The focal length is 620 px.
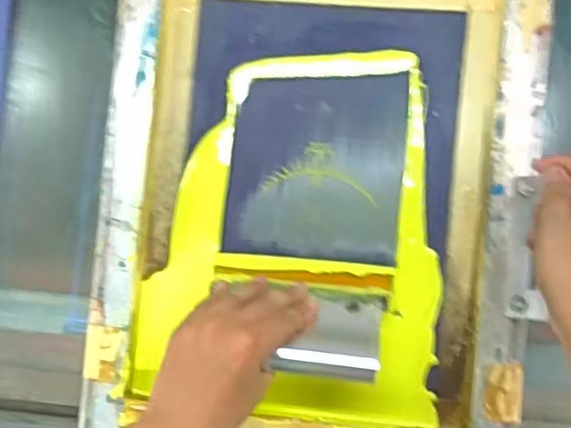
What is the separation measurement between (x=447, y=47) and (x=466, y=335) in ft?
0.849

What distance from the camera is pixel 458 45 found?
1.870 ft

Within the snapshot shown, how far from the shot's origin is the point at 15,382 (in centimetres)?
137.6

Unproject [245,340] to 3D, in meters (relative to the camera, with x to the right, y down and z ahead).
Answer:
(-0.028, 0.089, 0.425)

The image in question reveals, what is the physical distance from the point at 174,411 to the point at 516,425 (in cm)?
28.6

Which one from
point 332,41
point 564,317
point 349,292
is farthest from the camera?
point 332,41

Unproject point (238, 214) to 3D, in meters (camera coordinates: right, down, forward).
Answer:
(-0.043, 0.002, 0.571)

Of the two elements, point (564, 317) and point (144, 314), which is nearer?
point (564, 317)

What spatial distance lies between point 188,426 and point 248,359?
0.059m

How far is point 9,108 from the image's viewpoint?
0.596 metres

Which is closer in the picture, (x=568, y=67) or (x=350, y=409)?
(x=350, y=409)

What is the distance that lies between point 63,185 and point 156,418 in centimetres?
27.7

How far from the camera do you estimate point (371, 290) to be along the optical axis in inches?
20.58

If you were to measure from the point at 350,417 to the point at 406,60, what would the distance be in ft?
1.062

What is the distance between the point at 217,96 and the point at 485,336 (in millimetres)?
322

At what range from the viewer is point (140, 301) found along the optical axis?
22.28 inches

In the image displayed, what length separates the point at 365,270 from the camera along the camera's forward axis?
54.5cm

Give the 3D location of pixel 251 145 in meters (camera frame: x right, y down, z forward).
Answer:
(-0.031, -0.062, 0.580)

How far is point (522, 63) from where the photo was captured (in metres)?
0.538

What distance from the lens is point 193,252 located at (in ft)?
1.853

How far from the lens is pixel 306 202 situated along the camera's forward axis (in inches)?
22.28

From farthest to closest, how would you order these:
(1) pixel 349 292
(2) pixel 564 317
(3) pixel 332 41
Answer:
(3) pixel 332 41, (1) pixel 349 292, (2) pixel 564 317
